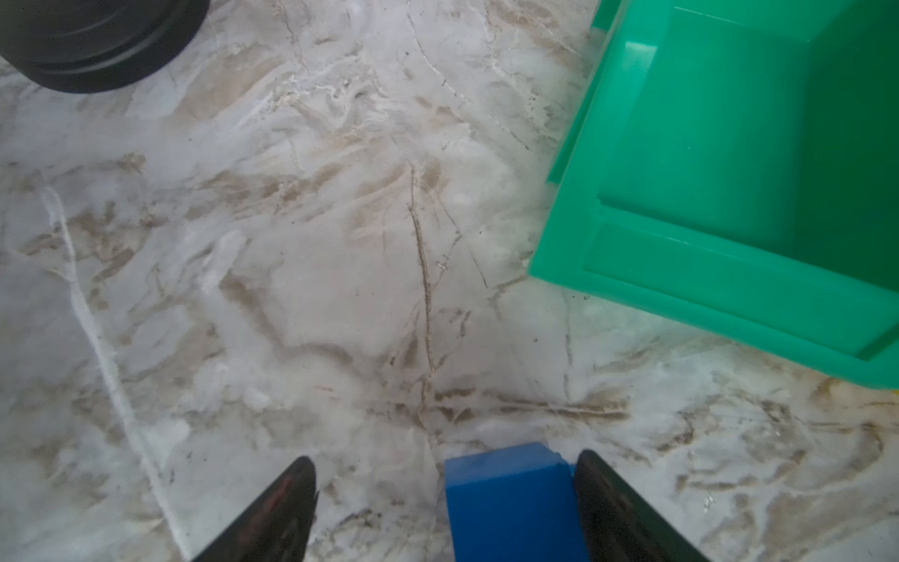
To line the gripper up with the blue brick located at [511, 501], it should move 0.019 m to the right and 0.001 m down.
